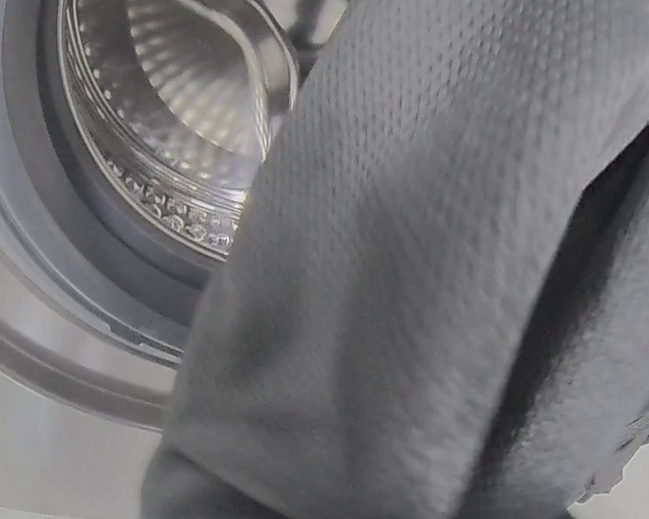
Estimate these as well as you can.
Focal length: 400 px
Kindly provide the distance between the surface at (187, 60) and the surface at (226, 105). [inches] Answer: 2.5 in
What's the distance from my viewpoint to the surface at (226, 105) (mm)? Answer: 433 mm
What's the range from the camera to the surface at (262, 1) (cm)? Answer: 34.8 cm
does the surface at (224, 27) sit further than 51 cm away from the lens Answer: No
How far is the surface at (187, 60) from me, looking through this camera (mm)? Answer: 393 mm
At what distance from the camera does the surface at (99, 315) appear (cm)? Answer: 19.1 cm
